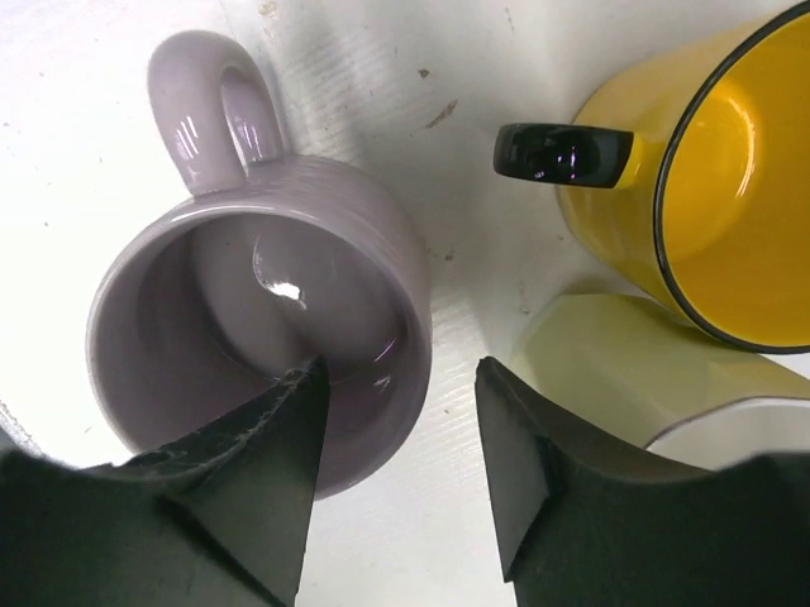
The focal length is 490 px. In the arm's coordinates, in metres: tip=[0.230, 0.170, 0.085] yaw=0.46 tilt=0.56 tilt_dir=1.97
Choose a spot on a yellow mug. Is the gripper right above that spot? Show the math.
Yellow mug: at (690, 165)
Where the gripper would land: (402, 365)
Gap right in the image: about 0.117 m
Gap up in the image: about 0.056 m
Image right, in the arm's axes = (cos(yaw), sin(yaw)) = (cos(0.46), sin(0.46)) = (0.896, 0.444)
Image up, in the arm's axes = (-sin(yaw), cos(yaw)) = (-0.444, 0.896)
Move = gap right * image right + gap up * image up = 0.117 * (0.896, 0.444) + 0.056 * (-0.444, 0.896) = (0.080, 0.102) m
Goal = tip + move = (0.230, 0.170) + (0.080, 0.102) = (0.310, 0.272) m
Distance to move = sqrt(0.080^2 + 0.102^2) = 0.130 m
Lined up (within 0.02 m)? 0.130 >= 0.02, so no
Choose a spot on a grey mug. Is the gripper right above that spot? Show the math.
Grey mug: at (291, 262)
Where the gripper would land: (402, 365)
Gap right in the image: about -0.044 m
Gap up in the image: about 0.016 m
Image right, in the arm's axes = (cos(yaw), sin(yaw)) = (cos(0.46), sin(0.46)) = (0.896, 0.444)
Image up, in the arm's axes = (-sin(yaw), cos(yaw)) = (-0.444, 0.896)
Move = gap right * image right + gap up * image up = -0.044 * (0.896, 0.444) + 0.016 * (-0.444, 0.896) = (-0.047, -0.005) m
Goal = tip + move = (0.230, 0.170) + (-0.047, -0.005) = (0.183, 0.165) m
Distance to move = sqrt((-0.047)^2 + (-0.005)^2) = 0.047 m
Lined up (within 0.02 m)? 0.047 >= 0.02, so no
